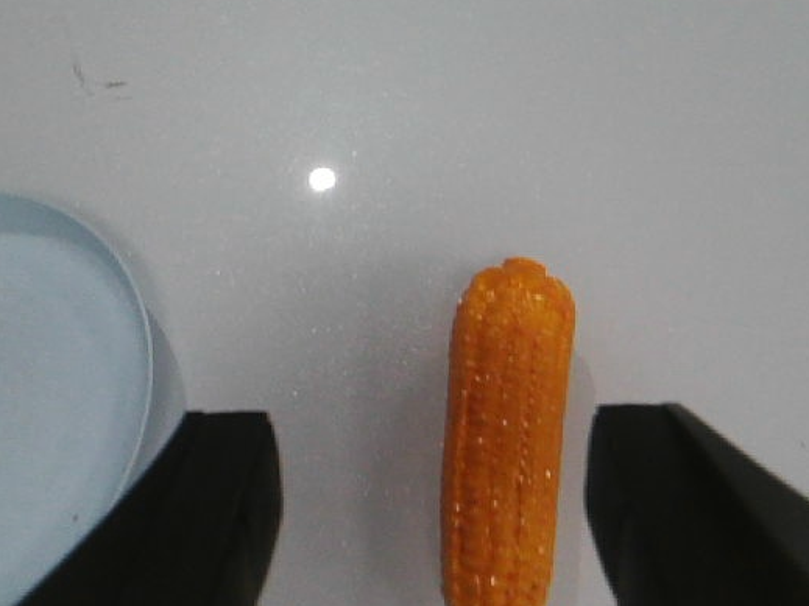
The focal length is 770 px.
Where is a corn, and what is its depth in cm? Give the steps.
Position in the image: (515, 323)
Edges: (444, 449), (559, 459)
Apparent size = sqrt((559 - 444)^2 + (459 - 449)^2) = 115 px
Actual size: about 3.9 cm
Distance from the camera = focal length * actual size / apparent size = 770 * 3.9 / 115 = 26.1 cm
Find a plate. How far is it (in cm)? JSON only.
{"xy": [36, 345], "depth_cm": 32.5}
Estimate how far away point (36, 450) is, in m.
0.307
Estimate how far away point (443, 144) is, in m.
0.351
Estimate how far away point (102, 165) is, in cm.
35.7
